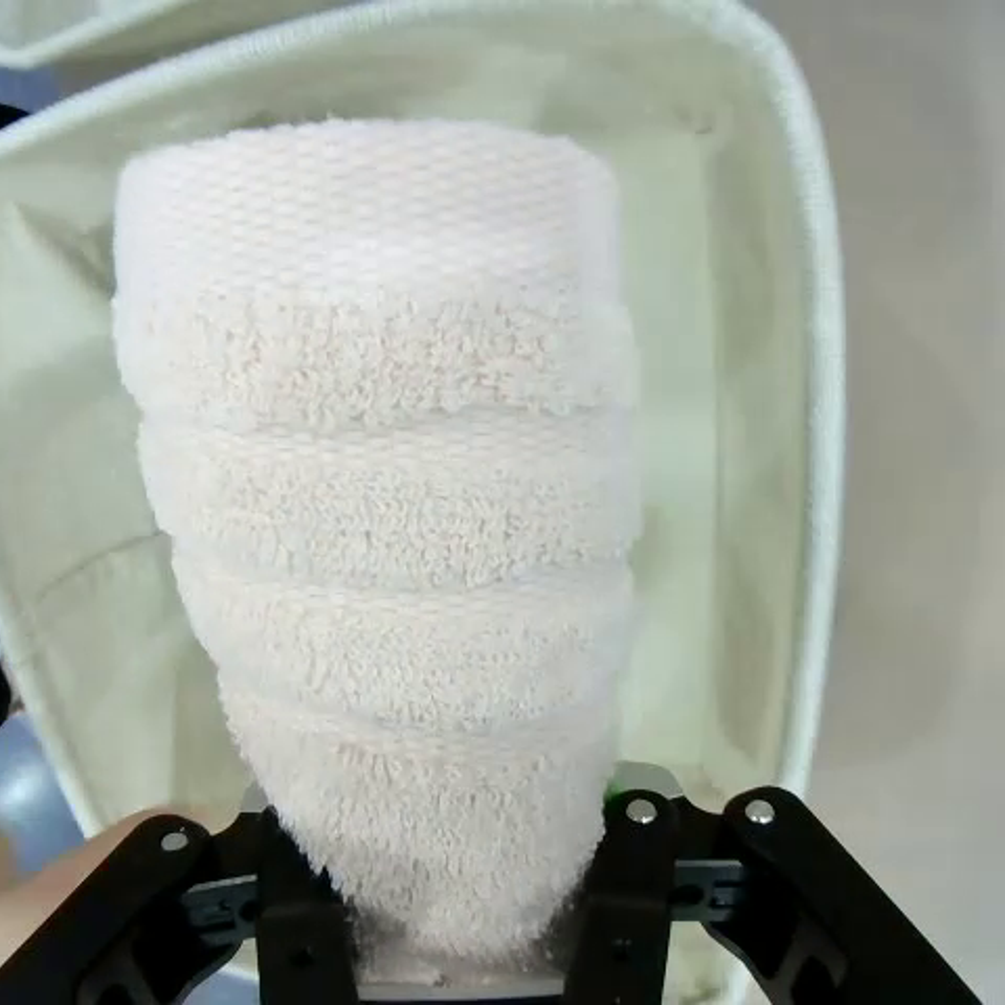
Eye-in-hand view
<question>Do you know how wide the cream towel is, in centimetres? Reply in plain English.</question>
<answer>The estimated width of the cream towel is 6 cm.</answer>
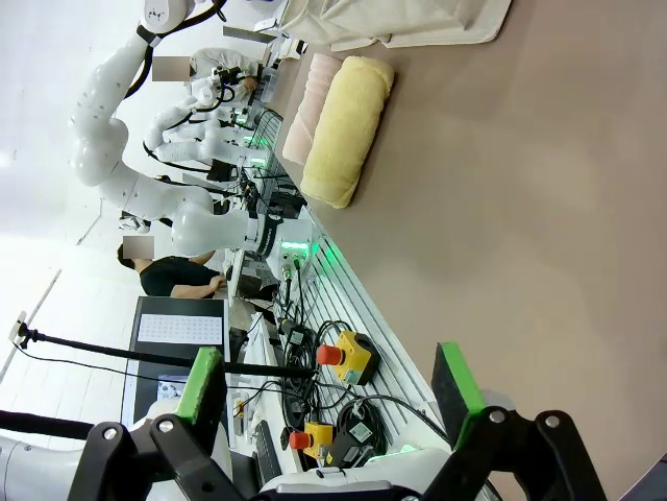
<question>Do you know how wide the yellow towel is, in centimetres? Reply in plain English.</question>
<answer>The estimated width of the yellow towel is 8 cm.</answer>
